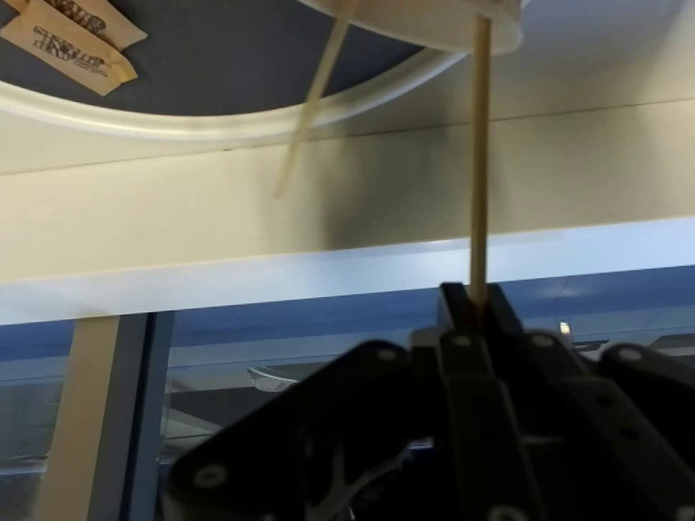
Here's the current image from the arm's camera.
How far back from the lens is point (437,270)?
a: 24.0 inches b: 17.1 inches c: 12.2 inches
b
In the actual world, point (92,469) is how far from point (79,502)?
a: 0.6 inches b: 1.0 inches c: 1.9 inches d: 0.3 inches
b
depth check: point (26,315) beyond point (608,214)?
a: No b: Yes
b
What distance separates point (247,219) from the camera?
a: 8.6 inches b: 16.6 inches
b
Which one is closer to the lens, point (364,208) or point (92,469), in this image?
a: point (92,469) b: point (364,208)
b
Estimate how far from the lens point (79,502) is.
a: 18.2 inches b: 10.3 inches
a
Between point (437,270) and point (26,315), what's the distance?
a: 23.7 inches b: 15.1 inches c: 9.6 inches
b
